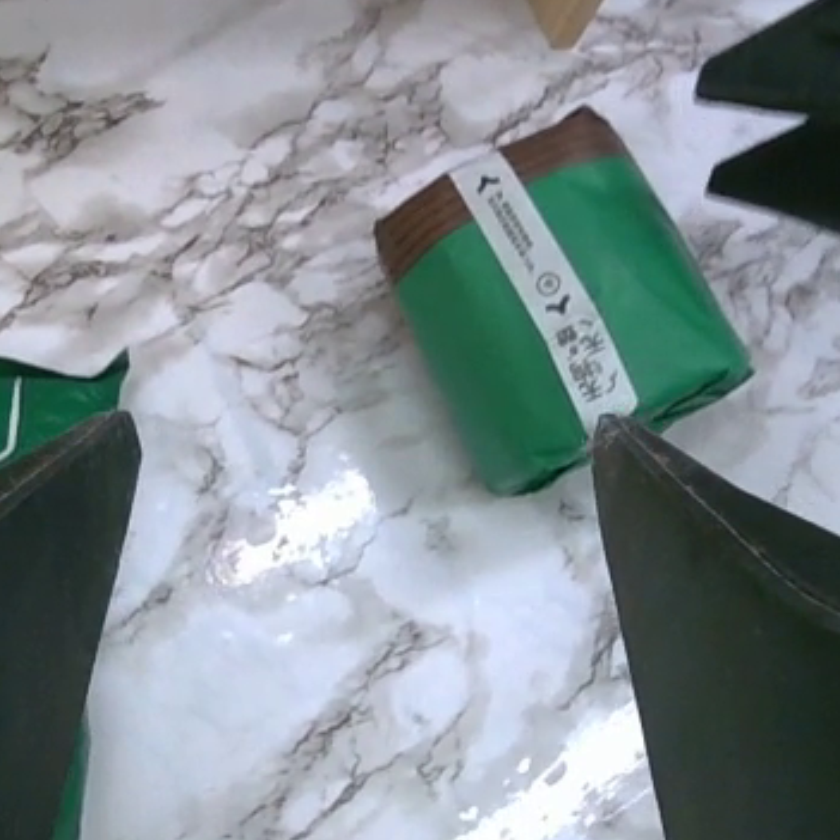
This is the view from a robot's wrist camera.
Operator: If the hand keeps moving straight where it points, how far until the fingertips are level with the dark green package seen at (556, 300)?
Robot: It's 12.6 centimeters.
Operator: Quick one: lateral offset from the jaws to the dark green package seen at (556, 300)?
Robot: 5.8 centimeters to the right or so.
